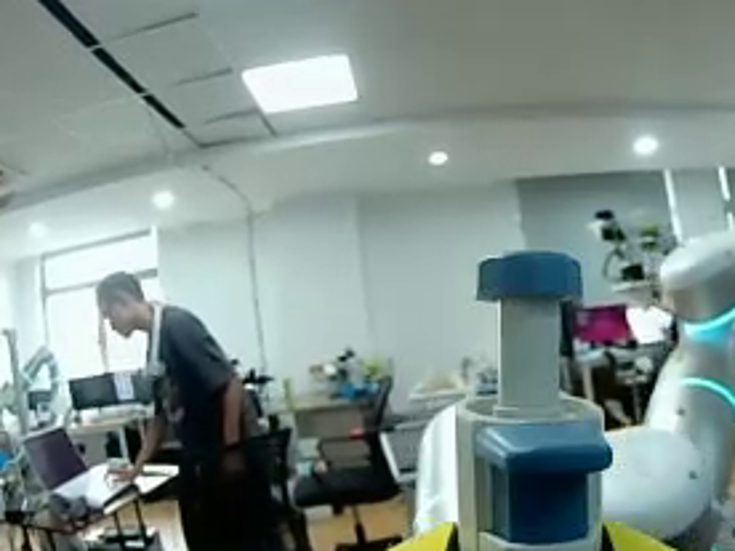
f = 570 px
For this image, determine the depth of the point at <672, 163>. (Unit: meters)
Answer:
5.015 meters
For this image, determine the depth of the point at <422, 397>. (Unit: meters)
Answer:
3.672 meters
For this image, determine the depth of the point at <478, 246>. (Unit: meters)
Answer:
5.256 meters
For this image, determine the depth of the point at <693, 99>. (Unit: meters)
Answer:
3.663 meters
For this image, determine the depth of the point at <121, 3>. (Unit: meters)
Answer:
2.078 meters
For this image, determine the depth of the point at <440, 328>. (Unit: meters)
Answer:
5.157 meters
